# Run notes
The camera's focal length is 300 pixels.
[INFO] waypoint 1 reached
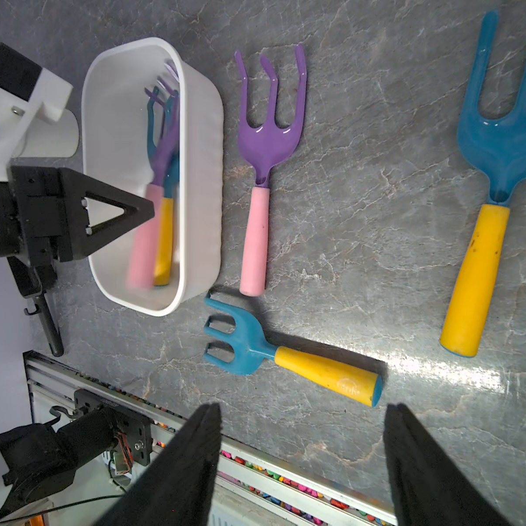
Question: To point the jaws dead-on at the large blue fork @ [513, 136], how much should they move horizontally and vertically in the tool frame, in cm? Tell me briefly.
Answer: Correction is 14.2 centimeters to the right and 6.6 centimeters up.

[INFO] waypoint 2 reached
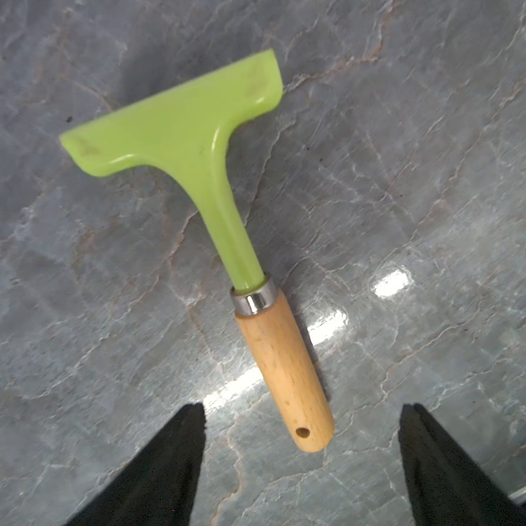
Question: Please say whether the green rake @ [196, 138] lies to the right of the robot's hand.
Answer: No

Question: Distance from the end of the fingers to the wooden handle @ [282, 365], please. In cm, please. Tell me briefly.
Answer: About 3.3 centimeters from the wooden handle @ [282, 365].

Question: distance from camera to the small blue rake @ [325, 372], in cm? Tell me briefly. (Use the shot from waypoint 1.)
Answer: About 26.7 centimeters.

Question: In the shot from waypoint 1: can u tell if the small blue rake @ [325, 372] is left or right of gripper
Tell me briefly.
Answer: right

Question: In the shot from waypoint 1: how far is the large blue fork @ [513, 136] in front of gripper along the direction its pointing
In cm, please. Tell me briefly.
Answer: Around 14.9 centimeters forward.

